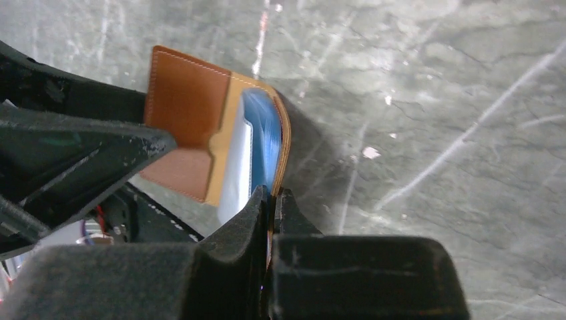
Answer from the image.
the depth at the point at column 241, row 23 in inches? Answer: 7.1
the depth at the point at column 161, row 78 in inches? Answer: 7.5
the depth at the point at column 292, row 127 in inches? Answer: 7.0
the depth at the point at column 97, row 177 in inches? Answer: 6.3
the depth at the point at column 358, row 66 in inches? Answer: 5.8
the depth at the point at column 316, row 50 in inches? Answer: 6.2
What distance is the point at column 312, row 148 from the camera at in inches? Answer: 6.9
